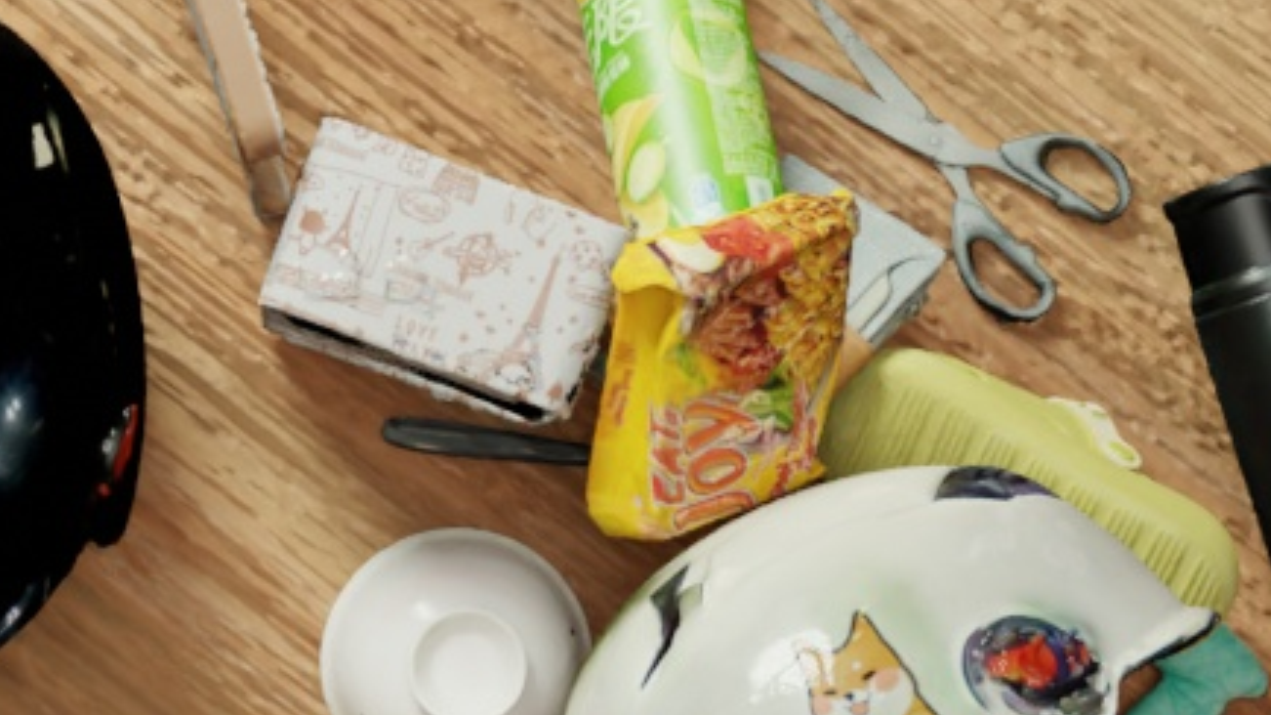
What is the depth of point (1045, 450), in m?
1.11
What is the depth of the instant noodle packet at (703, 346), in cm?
102.9
